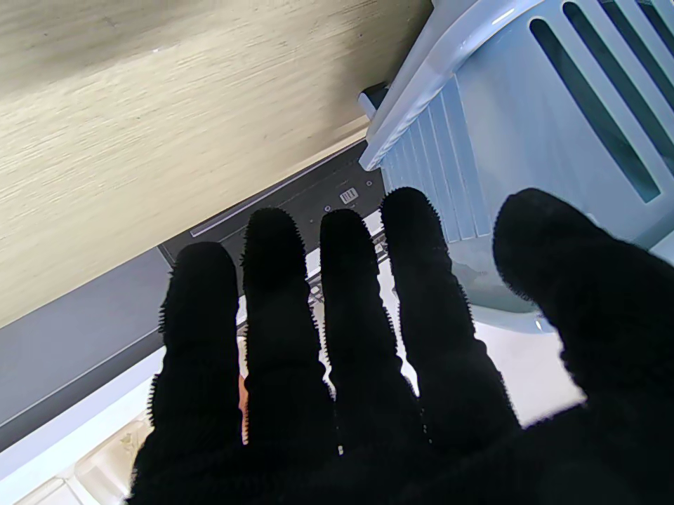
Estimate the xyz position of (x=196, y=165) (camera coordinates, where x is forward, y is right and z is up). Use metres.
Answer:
(0.321, -0.114, 0.072)

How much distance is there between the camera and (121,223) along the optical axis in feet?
1.130

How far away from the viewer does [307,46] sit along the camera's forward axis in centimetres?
24.3

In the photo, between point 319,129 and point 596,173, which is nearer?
point 596,173

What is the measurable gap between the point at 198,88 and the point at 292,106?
0.105 metres

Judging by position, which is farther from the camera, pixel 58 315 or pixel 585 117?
pixel 58 315

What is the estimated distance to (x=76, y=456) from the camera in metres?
0.464

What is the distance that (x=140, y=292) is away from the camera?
1.673ft

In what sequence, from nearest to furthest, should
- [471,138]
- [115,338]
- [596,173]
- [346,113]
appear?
1. [596,173]
2. [471,138]
3. [346,113]
4. [115,338]

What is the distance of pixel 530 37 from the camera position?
171 mm

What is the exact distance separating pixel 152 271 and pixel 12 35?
0.419 meters

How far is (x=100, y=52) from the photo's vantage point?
160mm

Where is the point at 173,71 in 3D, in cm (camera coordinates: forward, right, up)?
(19.5, -8.1, 9.1)

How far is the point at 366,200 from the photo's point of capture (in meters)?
0.586

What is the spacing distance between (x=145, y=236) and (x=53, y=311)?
0.560ft

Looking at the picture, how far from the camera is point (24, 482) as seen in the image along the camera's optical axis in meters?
0.442

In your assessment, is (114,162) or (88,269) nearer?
(114,162)

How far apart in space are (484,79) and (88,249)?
0.353 metres

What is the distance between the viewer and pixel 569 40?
17.2 cm

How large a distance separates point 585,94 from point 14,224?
0.330 metres

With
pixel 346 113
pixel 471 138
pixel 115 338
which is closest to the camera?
pixel 471 138

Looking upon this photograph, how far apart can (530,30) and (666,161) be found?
3.46 inches

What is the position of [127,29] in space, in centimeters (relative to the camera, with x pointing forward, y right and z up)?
(15.7, -8.4, 8.9)
